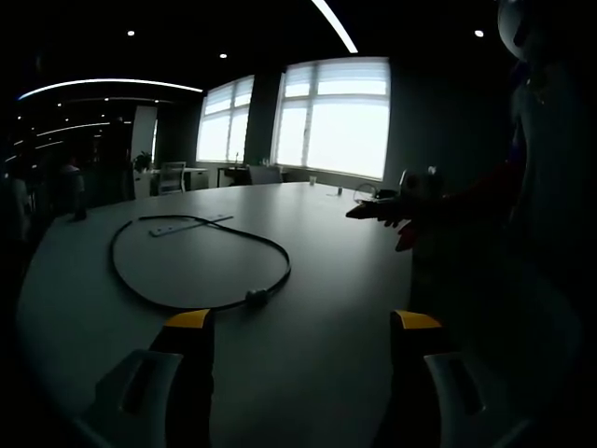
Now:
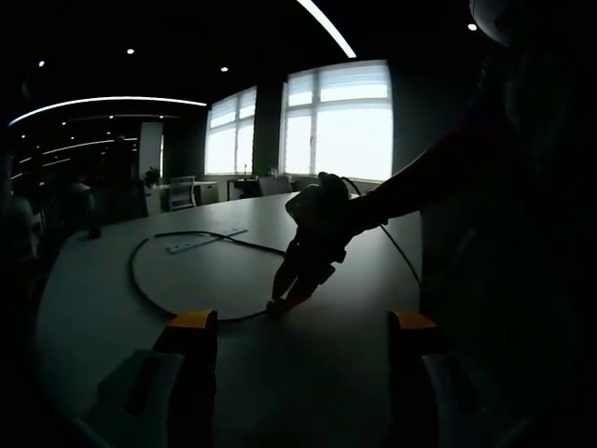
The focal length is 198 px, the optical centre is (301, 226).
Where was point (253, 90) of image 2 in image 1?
[250, 78]
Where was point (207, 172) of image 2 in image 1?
[199, 158]
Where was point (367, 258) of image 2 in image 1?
[355, 253]
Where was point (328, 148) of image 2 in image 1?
[322, 141]
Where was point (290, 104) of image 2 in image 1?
[287, 94]
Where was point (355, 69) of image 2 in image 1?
[356, 64]
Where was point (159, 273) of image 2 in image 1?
[138, 256]
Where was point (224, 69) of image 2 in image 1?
[223, 56]
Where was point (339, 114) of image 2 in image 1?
[335, 108]
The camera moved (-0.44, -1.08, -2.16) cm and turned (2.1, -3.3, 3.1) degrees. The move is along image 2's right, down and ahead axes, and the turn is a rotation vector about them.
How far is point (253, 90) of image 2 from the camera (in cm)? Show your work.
Same point in image 1: (250, 78)
Lens distortion: too large to triangulate
Depth by eye ≈ 327.6 cm
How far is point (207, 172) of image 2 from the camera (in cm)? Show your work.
Same point in image 1: (199, 158)
Lens distortion: too large to triangulate
Depth by eye ≈ 461.8 cm
